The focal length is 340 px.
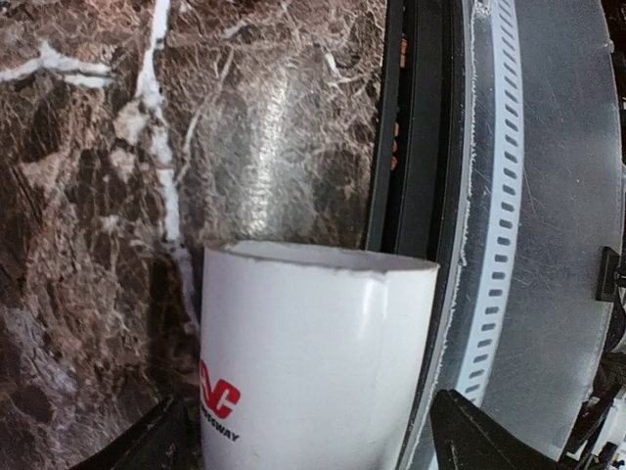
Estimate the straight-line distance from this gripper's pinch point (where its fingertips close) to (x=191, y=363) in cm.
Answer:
4.9

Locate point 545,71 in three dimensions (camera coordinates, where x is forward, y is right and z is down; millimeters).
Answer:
(209, 203, -138)

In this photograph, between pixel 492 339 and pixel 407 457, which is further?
pixel 492 339

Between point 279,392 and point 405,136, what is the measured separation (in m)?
0.126

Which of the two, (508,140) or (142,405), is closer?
(142,405)

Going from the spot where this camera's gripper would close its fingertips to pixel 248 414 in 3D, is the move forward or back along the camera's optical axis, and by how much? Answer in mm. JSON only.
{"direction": "back", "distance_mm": 22}

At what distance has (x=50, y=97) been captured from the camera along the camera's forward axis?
0.083 meters

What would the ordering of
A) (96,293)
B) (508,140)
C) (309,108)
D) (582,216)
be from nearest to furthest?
(96,293)
(309,108)
(508,140)
(582,216)

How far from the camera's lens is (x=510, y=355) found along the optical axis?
0.672 feet

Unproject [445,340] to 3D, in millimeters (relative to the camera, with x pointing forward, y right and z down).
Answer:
(165, 76, 56)

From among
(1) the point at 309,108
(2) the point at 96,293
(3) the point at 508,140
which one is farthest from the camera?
(3) the point at 508,140

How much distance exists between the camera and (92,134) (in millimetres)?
92

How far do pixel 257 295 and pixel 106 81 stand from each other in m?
0.089

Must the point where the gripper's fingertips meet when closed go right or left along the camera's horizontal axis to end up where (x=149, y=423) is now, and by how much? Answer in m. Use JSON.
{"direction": "left", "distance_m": 0.043}

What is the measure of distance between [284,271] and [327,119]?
0.082 metres

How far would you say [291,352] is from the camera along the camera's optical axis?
0.068m

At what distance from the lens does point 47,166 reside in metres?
0.086

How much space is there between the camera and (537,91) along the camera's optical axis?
0.201 metres

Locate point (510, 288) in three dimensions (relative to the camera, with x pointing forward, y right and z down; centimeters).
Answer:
(19.4, 13.7, 3.5)

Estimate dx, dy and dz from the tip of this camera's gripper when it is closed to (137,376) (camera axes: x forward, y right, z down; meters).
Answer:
(0.011, -0.063, -0.004)

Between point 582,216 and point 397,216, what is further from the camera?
point 582,216

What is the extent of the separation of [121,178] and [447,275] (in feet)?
0.509

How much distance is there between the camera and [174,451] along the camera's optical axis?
79mm

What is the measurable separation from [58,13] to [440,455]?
0.644 feet

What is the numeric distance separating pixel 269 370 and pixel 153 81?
9.8 cm

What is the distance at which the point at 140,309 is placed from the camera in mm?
103

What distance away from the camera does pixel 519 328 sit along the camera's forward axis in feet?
0.678
